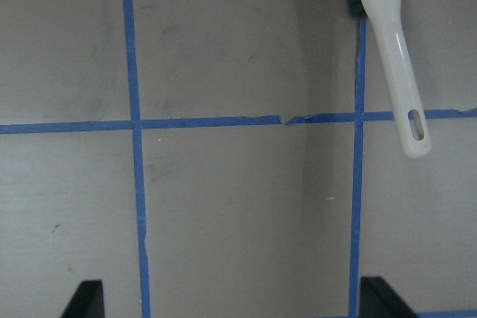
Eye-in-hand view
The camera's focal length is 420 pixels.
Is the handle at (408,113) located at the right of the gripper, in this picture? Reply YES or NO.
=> YES
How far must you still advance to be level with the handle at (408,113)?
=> 0.221m
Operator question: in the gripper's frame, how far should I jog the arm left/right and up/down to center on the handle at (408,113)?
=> 0.176m right; 0.058m up
